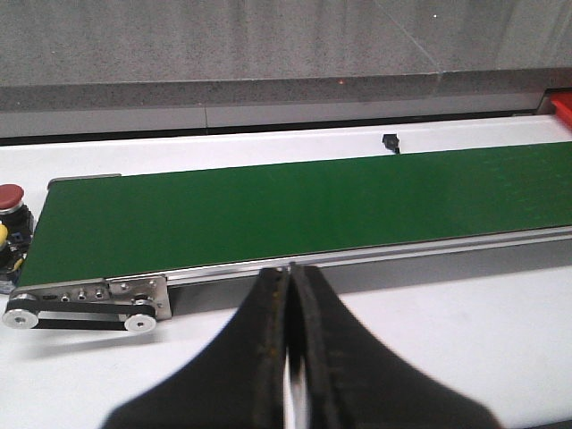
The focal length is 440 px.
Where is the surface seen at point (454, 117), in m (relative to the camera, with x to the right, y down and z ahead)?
(0.291, -0.134, 0.766)

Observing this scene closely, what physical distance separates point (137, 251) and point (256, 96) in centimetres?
33.3

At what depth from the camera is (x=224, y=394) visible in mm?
62

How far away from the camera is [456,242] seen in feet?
1.483

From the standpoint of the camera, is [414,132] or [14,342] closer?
[14,342]

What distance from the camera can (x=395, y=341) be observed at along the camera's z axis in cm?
43.7

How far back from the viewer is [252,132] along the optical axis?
718mm

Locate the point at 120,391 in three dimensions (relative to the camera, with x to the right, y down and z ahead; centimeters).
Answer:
(-14.7, 17.4, 39.1)

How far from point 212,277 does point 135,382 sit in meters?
0.112

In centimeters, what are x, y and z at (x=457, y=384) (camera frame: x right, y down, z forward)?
(15.7, 17.5, 40.8)

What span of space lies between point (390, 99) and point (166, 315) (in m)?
0.486

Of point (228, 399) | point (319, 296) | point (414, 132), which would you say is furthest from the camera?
point (414, 132)

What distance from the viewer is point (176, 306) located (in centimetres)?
45.8

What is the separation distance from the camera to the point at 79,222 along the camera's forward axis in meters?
0.450

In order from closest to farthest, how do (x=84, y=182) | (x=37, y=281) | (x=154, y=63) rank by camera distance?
(x=37, y=281) → (x=84, y=182) → (x=154, y=63)

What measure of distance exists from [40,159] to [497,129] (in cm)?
72.0

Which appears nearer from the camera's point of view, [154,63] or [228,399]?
[228,399]

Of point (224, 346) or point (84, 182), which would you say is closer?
point (224, 346)

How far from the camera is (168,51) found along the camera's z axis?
2.295 ft

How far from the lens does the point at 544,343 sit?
440 mm

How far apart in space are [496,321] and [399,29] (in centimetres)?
55.9

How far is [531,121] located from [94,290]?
0.735 meters

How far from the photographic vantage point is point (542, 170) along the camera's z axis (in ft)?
1.753
